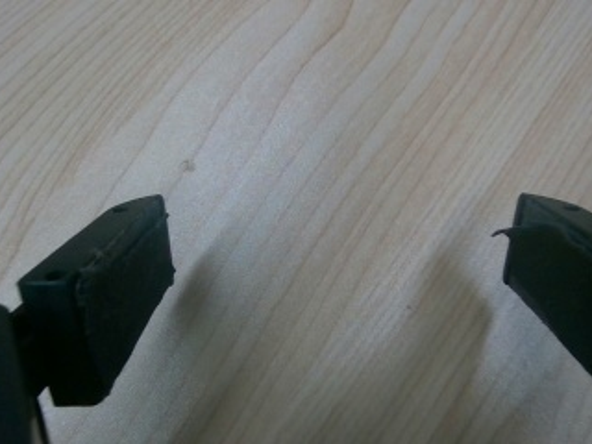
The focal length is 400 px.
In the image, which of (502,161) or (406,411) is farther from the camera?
(502,161)

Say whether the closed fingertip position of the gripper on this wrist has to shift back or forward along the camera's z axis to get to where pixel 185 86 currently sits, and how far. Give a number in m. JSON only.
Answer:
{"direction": "forward", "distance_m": 0.020}

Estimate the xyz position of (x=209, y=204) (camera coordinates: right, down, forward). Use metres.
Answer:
(-0.025, -0.005, 0.117)

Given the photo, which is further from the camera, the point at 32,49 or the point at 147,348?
the point at 32,49

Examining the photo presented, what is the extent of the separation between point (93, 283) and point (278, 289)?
0.052m

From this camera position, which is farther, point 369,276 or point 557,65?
point 557,65

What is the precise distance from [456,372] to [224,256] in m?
0.068

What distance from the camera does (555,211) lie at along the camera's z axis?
79 mm

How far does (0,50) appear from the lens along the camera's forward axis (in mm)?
137

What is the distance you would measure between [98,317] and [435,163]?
3.79 inches

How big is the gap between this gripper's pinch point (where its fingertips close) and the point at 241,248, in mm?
29

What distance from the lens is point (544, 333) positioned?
0.102 m

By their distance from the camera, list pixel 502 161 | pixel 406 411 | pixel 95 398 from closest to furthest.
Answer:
pixel 95 398
pixel 406 411
pixel 502 161

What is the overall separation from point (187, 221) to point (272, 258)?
27 millimetres

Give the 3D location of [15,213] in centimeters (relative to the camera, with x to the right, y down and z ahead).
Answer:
(-8.1, -0.2, 11.7)

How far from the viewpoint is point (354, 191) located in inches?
4.58

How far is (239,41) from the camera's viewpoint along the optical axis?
0.449ft

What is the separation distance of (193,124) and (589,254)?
0.107m

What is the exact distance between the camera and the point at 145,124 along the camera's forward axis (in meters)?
0.126

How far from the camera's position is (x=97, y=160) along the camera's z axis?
123 mm

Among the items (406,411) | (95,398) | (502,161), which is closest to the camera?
(95,398)

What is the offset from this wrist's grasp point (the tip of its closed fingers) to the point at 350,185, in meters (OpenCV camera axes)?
(0.002, -0.013, 0.006)

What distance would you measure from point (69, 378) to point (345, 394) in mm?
62

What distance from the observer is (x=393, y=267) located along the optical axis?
109 mm

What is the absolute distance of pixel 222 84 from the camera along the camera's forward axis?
0.131 meters

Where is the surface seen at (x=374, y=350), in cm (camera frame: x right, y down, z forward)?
(2.0, 3.3, 10.3)

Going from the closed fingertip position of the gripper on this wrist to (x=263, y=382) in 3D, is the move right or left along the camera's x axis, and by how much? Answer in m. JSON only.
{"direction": "left", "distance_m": 0.022}
